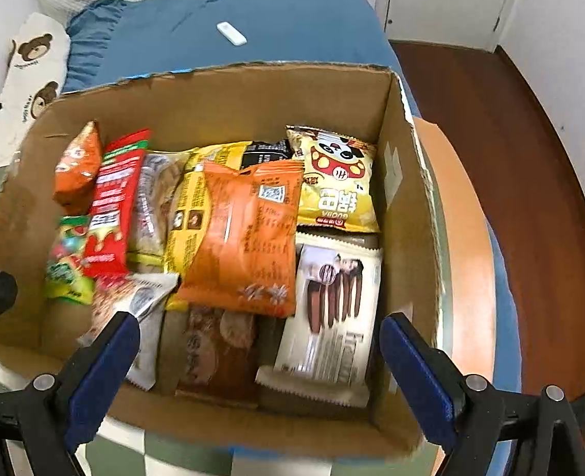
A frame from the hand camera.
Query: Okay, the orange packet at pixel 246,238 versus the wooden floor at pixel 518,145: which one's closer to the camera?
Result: orange packet
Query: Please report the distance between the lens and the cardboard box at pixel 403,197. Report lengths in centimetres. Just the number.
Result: 20.6
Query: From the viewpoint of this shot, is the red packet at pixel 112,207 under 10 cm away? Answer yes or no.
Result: no
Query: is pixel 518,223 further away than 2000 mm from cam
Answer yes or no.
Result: no
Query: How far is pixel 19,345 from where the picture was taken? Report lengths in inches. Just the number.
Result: 8.3
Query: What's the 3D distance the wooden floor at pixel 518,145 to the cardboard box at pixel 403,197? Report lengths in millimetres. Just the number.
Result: 1586
